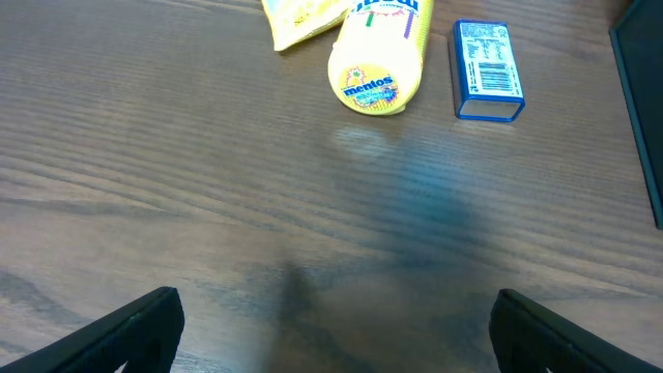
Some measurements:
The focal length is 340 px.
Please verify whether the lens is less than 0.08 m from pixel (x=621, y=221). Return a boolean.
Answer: False
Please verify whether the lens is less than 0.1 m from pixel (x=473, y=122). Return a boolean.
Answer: False
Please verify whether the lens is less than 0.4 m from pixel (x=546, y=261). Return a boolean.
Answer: True
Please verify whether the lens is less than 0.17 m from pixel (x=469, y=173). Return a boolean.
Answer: False
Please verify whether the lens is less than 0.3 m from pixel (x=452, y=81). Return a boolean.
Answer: True
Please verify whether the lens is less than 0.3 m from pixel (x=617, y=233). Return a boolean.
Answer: True
